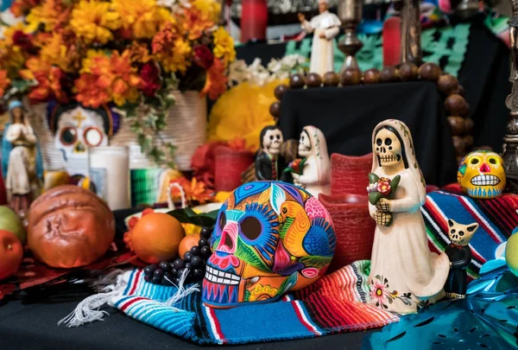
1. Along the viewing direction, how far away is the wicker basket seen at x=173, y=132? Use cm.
150.9 centimeters
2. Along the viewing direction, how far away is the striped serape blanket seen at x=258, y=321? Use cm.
90.5 centimeters
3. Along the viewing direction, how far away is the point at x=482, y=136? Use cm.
143.8 centimeters
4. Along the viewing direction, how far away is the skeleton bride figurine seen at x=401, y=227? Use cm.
91.9 centimeters
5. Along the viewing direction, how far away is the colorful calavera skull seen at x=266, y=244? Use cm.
93.8 centimeters
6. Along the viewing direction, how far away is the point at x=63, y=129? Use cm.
149.5 centimeters
